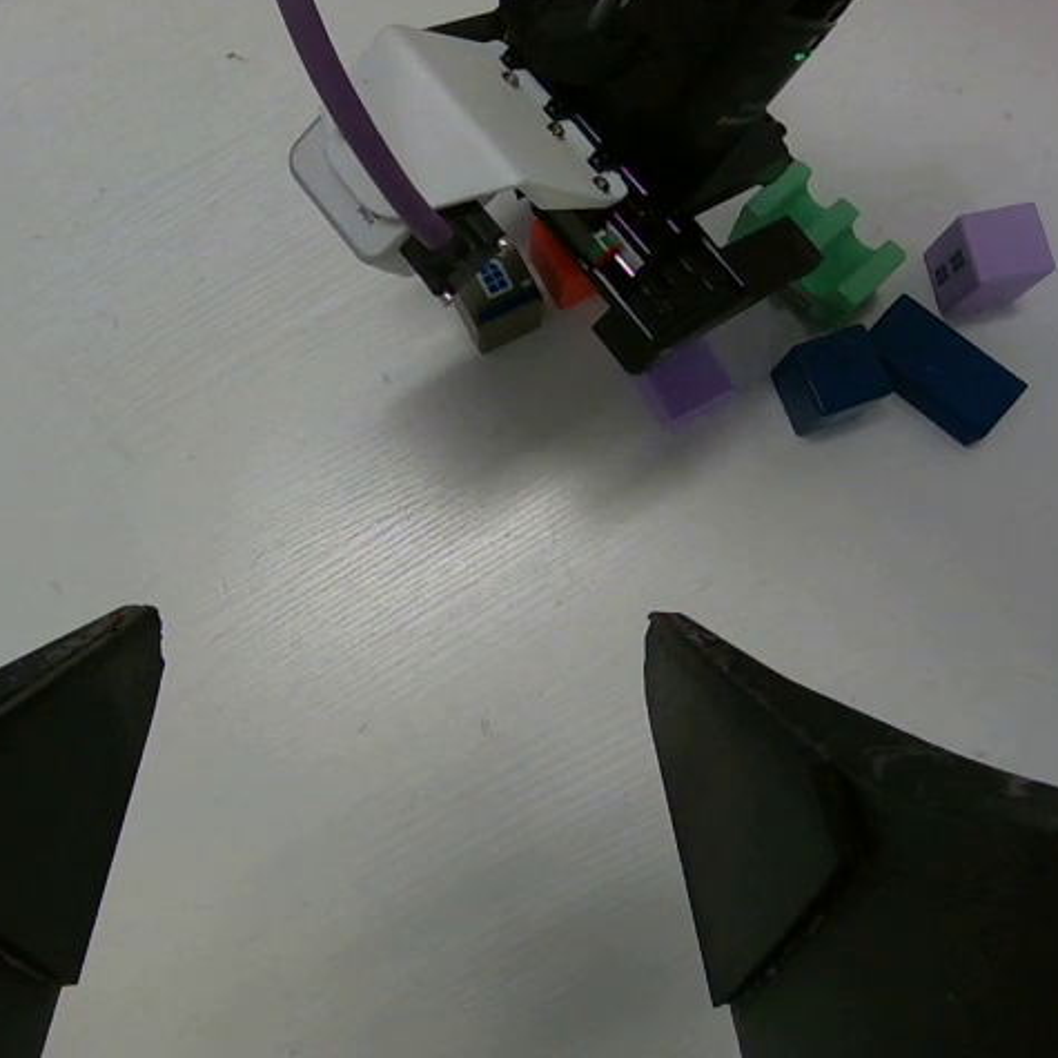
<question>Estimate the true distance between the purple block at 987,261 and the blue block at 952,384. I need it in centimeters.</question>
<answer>4.7 cm.</answer>
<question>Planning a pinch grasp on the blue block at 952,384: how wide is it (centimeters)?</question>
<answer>3.2 cm.</answer>
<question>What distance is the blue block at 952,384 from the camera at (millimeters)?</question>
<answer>340 mm.</answer>
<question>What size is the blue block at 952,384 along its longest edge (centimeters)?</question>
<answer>5.9 cm.</answer>
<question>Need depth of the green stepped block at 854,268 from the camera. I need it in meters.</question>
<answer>0.343 m.</answer>
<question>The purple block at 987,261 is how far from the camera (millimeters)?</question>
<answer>332 mm.</answer>
